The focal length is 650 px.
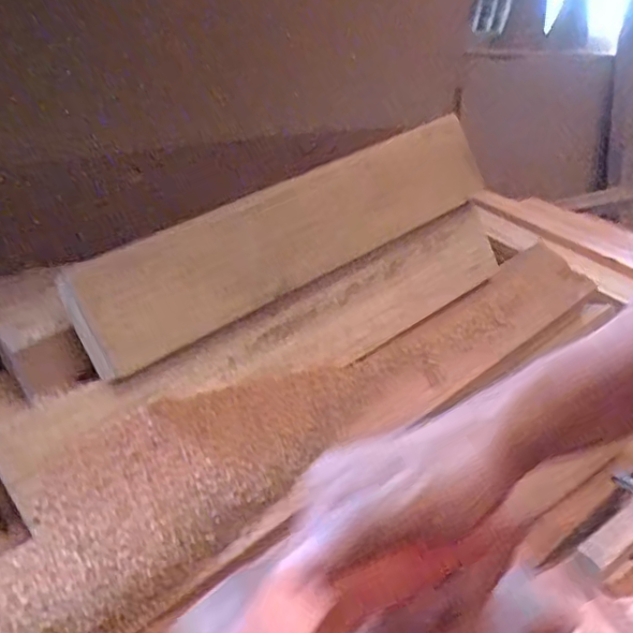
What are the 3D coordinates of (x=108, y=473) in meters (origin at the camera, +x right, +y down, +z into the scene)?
(-0.198, 0.150, 0.622)

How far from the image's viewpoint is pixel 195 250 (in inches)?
26.23

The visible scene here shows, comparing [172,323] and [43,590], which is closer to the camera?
[43,590]

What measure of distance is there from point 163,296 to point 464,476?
1.384 feet

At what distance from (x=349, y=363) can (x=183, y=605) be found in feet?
1.086

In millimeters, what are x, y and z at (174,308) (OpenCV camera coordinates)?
(-142, -8, 650)

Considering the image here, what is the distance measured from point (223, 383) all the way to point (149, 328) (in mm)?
111

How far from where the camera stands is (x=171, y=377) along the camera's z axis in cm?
67.9

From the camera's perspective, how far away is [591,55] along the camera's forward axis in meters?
2.405

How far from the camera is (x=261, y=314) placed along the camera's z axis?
724 millimetres

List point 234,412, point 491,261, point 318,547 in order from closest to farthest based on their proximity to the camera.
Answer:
1. point 318,547
2. point 234,412
3. point 491,261

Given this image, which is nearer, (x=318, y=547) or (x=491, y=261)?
(x=318, y=547)

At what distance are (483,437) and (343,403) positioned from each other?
18.56 inches

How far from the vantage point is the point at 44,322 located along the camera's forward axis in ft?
2.279

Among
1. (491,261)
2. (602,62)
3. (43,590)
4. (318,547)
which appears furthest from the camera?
(602,62)

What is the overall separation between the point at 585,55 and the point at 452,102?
662mm

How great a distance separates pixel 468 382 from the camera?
0.833 metres

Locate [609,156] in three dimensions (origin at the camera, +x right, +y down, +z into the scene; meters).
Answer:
(1.126, -0.616, 2.505)

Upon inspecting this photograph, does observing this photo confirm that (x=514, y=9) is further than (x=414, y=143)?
Yes

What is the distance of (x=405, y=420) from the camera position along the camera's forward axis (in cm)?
78.8

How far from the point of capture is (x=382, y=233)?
2.719ft

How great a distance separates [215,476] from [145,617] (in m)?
0.140

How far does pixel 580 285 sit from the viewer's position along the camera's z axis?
1.001 m
